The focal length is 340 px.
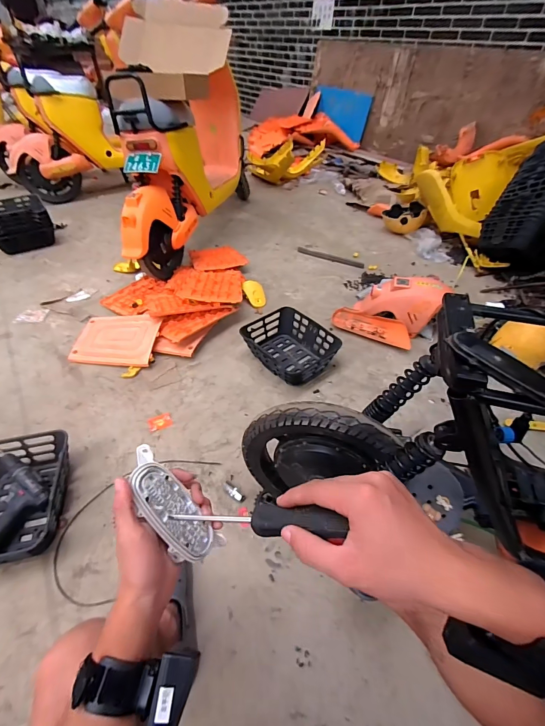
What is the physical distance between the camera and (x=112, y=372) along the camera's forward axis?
1.251 meters

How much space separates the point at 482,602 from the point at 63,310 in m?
1.724

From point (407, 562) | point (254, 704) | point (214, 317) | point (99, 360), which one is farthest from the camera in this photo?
point (214, 317)

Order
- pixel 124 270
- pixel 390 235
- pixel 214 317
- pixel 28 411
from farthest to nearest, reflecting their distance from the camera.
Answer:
pixel 390 235, pixel 124 270, pixel 214 317, pixel 28 411

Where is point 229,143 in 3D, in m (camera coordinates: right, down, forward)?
(-0.257, -1.323, 2.035)

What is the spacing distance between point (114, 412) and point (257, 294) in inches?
32.02

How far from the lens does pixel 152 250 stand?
5.113 feet

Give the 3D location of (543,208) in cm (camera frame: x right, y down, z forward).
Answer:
(123.0, -69.9, 153.3)

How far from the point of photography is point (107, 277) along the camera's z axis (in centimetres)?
174.9

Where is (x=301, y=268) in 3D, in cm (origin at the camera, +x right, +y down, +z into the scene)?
(15.8, -52.8, 187.8)

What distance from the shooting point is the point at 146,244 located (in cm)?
146.1

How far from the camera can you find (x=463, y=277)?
1.889m

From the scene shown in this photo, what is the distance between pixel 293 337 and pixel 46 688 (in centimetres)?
118.9

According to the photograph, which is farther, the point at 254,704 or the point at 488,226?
the point at 488,226

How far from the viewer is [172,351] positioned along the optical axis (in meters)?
1.303

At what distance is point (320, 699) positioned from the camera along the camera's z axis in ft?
2.129

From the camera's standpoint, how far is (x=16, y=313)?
1.521 meters

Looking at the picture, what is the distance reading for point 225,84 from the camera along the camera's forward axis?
180.6 cm

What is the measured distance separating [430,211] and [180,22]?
62.31 inches

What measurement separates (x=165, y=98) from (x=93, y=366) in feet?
3.644

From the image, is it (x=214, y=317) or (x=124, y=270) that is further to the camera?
(x=124, y=270)

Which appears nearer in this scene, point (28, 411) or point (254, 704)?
point (254, 704)

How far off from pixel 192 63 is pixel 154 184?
2.141 ft
